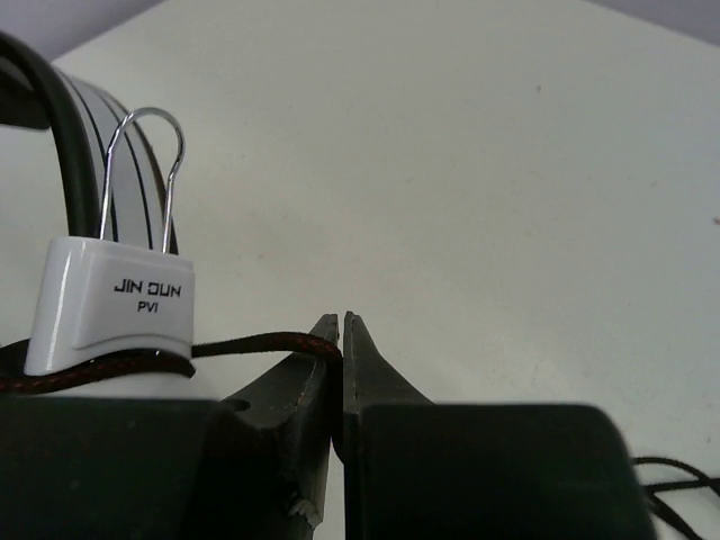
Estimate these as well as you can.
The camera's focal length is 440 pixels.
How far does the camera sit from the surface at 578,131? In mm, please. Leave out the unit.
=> 398
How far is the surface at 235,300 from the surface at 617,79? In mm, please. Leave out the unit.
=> 415
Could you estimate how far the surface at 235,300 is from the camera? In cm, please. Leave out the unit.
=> 35.3
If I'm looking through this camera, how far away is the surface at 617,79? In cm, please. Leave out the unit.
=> 42.4
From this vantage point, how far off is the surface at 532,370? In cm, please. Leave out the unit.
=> 30.2
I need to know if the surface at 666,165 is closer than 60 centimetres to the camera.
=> Yes.
